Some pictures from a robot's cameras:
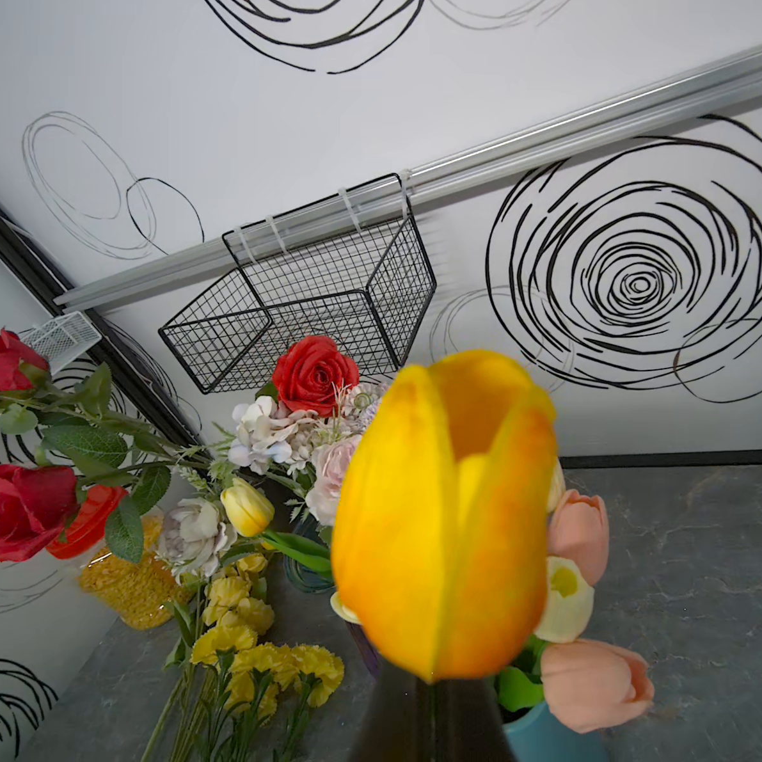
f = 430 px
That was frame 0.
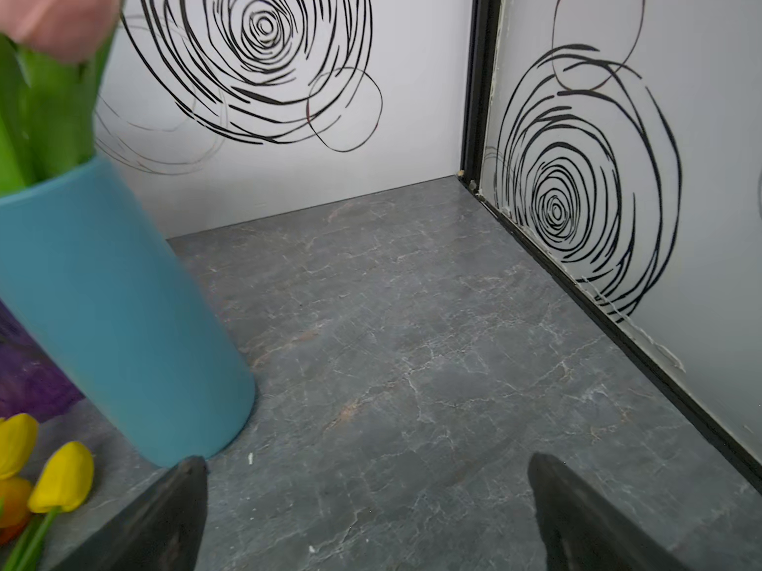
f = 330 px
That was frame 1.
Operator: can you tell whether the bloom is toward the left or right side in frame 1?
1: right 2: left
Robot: 2: left
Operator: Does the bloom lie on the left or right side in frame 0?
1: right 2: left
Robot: 1: right
